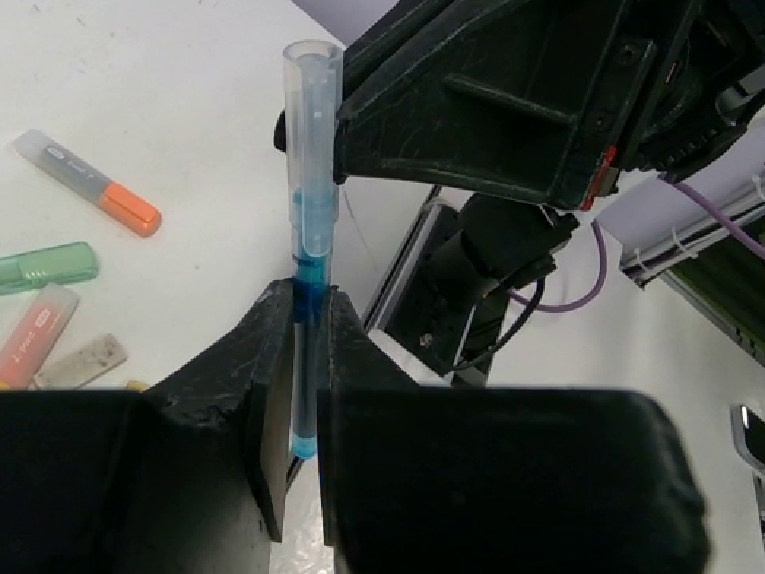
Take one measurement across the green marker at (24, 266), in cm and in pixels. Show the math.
Physical size ≈ 2.6 cm
Edge pixels: (22, 252), (29, 290)
Size in pixels = √((29 − 22)² + (290 − 252)²) = 39 px
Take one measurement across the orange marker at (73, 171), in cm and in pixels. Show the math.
Physical size ≈ 12.3 cm
Edge pixels: (20, 136), (156, 227)
Size in pixels = √((156 − 20)² + (227 − 136)²) = 164 px
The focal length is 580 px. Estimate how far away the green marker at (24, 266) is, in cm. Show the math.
Depth = focal length × physical size / size in pixels = 580 × 2.6 / 39 = 38.7 cm
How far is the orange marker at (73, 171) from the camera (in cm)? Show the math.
Depth = focal length × physical size / size in pixels = 580 × 12.3 / 164 = 43.5 cm
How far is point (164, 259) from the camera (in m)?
0.439
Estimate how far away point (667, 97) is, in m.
0.214
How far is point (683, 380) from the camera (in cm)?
71.7
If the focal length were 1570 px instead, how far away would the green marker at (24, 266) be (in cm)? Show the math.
Depth = focal length × physical size / size in pixels = 1570 × 2.6 / 39 = 104.7 cm
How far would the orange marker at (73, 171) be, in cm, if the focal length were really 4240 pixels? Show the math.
Depth = focal length × physical size / size in pixels = 4240 × 12.3 / 164 = 318.0 cm
